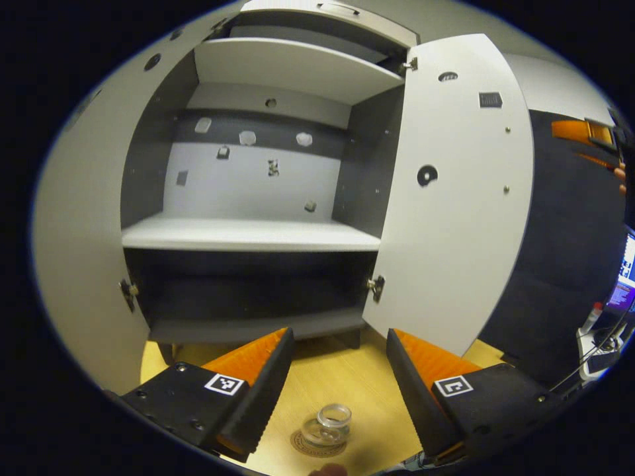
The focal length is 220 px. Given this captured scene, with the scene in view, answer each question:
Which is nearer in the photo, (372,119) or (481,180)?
(481,180)

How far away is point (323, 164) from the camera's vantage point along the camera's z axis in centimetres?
58.3

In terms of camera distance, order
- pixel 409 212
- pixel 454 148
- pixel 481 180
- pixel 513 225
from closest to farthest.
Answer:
pixel 513 225 → pixel 481 180 → pixel 454 148 → pixel 409 212

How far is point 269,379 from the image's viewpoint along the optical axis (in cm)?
8.3

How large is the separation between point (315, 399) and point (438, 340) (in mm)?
257

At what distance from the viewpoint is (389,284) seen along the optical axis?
1.147ft

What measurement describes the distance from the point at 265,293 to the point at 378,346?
1.041 ft

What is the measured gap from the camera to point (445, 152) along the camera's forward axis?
250 millimetres

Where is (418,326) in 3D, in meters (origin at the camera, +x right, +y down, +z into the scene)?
(0.158, 0.162, 0.283)

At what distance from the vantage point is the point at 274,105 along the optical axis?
47.4 centimetres

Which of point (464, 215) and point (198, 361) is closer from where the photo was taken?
point (464, 215)

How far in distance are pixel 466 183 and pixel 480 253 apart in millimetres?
108

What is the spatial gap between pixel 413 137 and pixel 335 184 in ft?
1.079

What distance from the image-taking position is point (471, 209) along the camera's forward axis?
21.7cm

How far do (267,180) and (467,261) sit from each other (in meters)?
0.508

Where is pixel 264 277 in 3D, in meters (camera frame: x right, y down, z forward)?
(-0.143, 0.117, 0.542)

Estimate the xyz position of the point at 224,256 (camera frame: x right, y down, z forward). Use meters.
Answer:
(-0.250, 0.053, 0.525)

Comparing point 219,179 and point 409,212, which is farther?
point 219,179

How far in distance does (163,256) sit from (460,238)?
2.139 ft

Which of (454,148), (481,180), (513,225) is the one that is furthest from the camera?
(454,148)

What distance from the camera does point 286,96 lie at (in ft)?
1.554

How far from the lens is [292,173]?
56.1 centimetres

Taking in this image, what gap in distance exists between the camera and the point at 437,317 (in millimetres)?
253
